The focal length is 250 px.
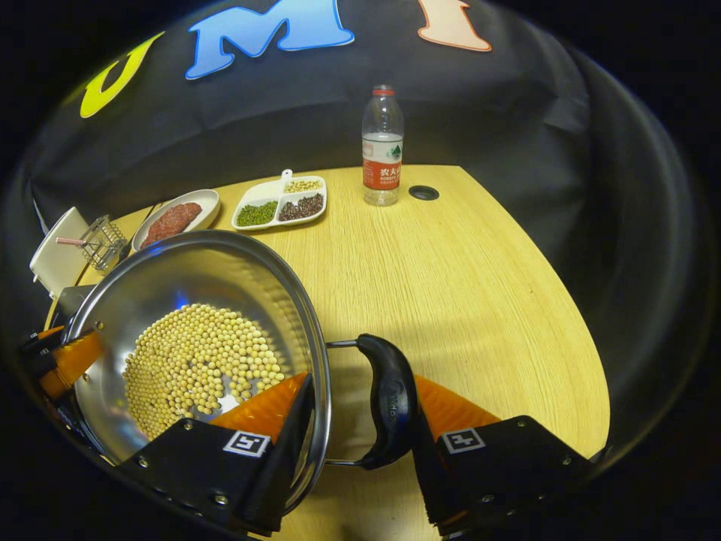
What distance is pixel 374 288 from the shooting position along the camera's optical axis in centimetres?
25.2

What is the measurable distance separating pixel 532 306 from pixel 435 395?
7.71 inches

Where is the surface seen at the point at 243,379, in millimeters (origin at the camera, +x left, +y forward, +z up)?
(93, 157, -99)

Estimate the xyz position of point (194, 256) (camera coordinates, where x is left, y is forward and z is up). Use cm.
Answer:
(15.0, 18.0, 1.5)

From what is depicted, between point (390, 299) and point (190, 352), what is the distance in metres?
0.21

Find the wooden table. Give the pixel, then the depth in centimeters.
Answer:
(470, 285), 24.6 centimeters

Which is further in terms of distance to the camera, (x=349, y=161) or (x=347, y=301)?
(x=349, y=161)

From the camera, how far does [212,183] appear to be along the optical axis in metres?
0.46

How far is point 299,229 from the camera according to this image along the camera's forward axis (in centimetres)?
33.4

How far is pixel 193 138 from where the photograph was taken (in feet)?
1.14

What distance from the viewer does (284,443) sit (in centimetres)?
6.3

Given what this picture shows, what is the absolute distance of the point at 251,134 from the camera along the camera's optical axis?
1.244 feet

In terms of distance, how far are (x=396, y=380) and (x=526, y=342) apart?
175 millimetres

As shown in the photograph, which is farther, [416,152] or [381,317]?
[416,152]

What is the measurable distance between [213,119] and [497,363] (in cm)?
63.2

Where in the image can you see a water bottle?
(382, 146)

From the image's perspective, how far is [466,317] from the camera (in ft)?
0.71

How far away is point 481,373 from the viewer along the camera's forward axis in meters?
0.17

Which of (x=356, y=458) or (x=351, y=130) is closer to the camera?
(x=356, y=458)

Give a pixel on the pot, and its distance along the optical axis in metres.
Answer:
(199,271), 0.188 metres
